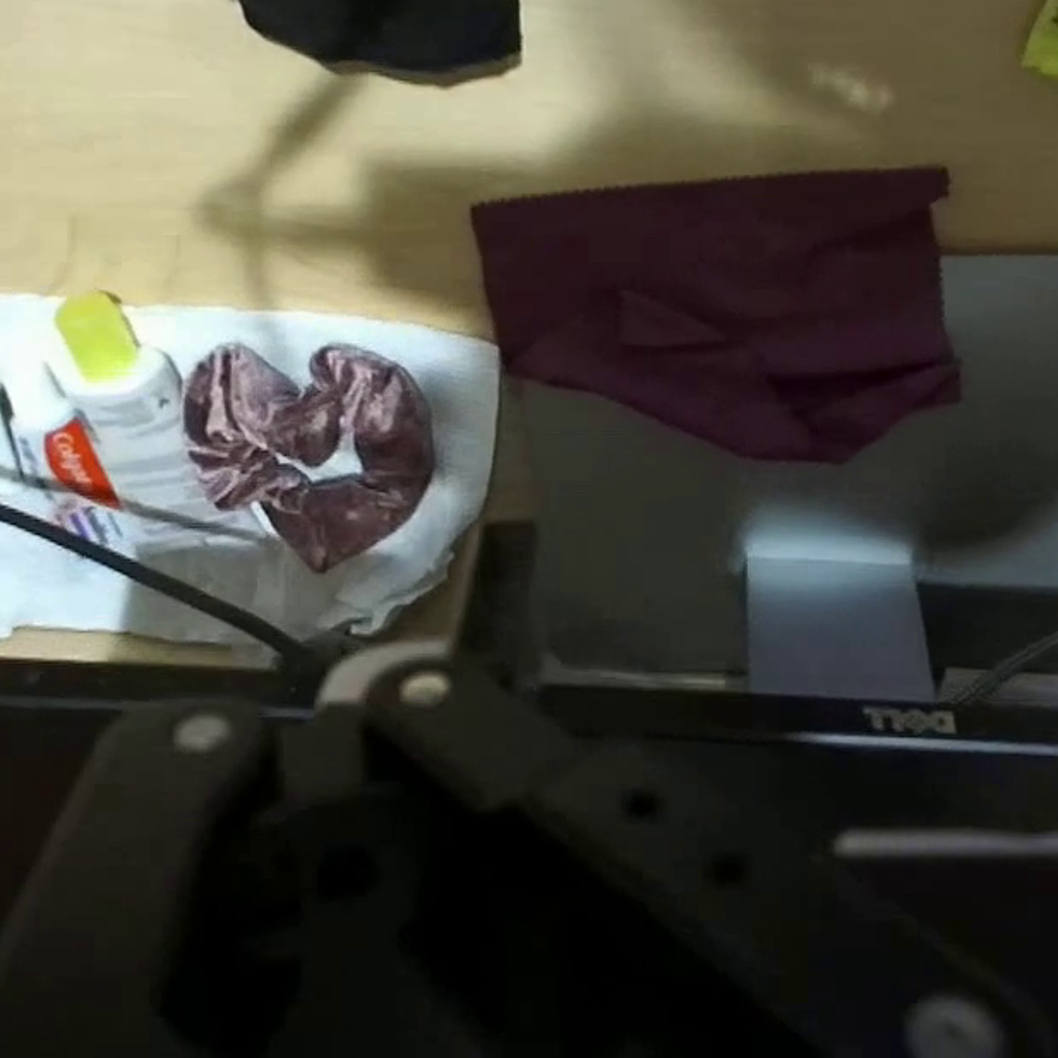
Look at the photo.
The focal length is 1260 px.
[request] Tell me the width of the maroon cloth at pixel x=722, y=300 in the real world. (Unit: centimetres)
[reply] approx. 9.7 cm
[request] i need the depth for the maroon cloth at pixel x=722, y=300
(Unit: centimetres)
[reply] approx. 46.2 cm
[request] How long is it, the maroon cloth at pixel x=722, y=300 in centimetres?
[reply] approx. 16.5 cm
